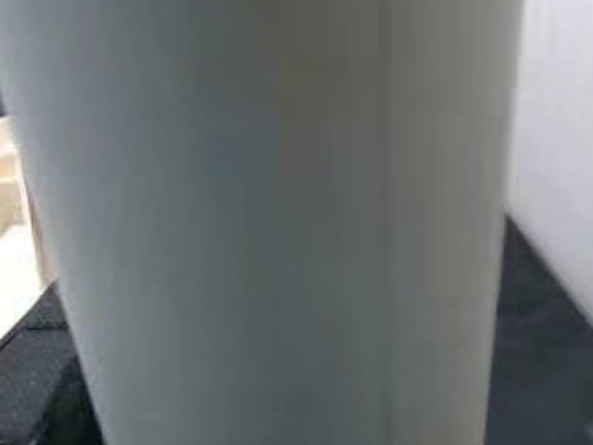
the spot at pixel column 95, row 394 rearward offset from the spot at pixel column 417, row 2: 1.0in
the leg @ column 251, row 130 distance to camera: 1.7in
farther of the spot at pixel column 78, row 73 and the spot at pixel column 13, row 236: the spot at pixel column 13, row 236
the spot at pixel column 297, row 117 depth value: 1.7in
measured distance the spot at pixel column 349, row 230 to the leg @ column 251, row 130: 0.4in
